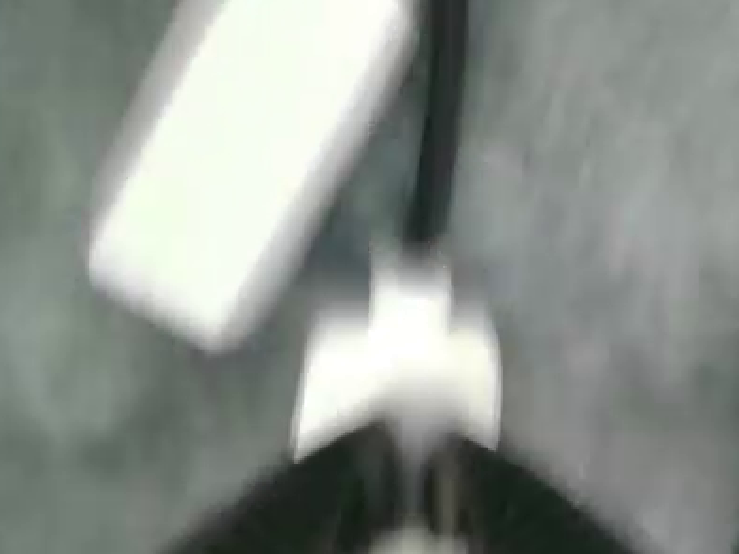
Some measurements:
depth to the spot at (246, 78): 3.7 inches
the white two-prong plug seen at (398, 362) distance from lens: 4.8 inches
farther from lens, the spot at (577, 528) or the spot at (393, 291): The spot at (393, 291)
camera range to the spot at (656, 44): 4.1 inches
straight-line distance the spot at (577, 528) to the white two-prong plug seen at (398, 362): 1.4 inches
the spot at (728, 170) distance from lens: 4.3 inches
